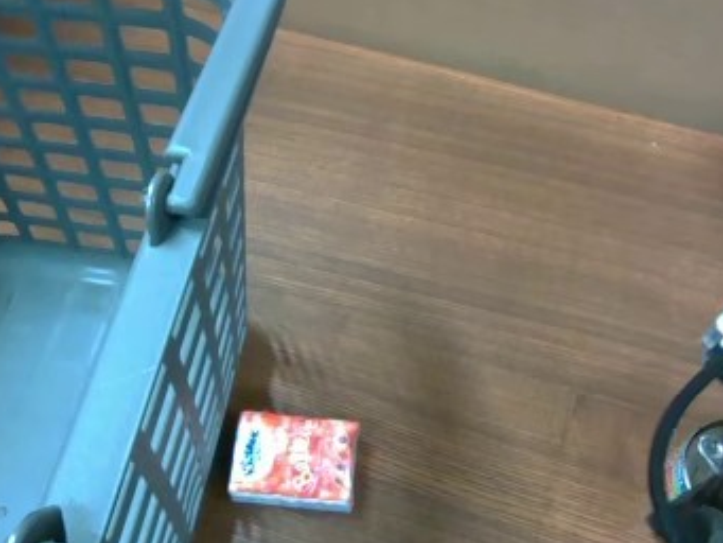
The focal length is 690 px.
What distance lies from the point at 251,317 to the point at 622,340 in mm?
262

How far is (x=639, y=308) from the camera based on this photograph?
1.650ft

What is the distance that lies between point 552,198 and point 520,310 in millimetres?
112

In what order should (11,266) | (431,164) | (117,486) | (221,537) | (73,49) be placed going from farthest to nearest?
(431,164) → (11,266) → (221,537) → (73,49) → (117,486)

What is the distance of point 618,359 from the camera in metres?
0.479

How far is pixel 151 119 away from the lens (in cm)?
37.2

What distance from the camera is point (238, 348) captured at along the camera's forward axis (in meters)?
0.426

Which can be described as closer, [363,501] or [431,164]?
[363,501]

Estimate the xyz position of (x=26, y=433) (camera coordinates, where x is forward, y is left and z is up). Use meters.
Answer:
(0.410, 0.207, -0.100)

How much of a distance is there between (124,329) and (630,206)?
475 mm

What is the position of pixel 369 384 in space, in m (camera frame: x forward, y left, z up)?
(0.463, -0.005, -0.077)

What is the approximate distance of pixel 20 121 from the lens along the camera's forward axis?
14.97 inches

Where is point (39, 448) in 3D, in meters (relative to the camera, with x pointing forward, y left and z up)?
(0.405, 0.197, -0.108)

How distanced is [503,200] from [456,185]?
3.9cm

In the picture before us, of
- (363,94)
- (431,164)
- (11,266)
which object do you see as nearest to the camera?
(11,266)

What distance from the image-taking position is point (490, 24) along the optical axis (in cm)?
61.4

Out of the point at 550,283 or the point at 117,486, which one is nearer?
the point at 117,486

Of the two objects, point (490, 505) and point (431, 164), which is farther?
point (431, 164)

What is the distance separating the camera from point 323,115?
0.610 meters

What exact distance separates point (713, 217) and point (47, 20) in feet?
1.605

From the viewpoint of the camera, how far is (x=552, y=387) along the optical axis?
46.6 cm

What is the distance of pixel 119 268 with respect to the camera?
18.36 inches

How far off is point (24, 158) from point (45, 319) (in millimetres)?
110
